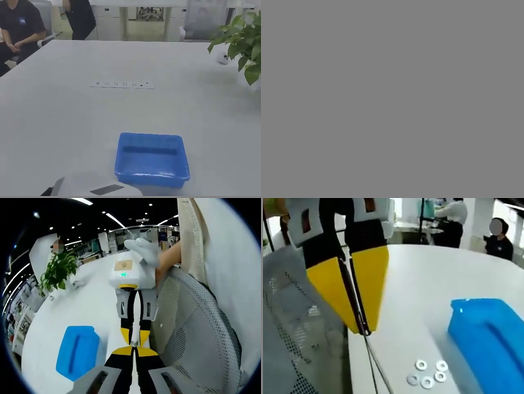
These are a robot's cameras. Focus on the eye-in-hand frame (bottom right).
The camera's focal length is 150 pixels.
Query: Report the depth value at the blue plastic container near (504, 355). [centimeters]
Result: Approximately 18.2cm.
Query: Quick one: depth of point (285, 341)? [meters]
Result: 0.152m from the camera.
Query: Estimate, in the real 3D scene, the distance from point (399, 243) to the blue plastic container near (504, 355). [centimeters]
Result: My estimate is 287.6cm.
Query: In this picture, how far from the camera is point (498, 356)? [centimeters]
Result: Looks like 18.1cm.
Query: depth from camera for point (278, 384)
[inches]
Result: Depth: 4.4in.
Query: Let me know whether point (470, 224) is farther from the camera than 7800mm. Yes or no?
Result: no
